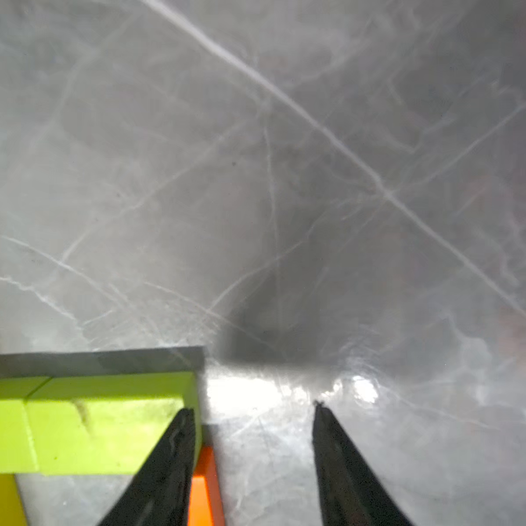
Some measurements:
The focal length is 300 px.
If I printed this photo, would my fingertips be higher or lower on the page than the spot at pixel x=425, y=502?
Higher.
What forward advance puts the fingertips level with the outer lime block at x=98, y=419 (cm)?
1.0 cm.
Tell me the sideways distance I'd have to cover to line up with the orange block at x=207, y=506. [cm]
Left: 1.3 cm.
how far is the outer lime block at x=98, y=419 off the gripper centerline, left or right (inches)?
Left: 2.1 in.
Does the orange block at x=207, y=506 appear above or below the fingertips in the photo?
Below.
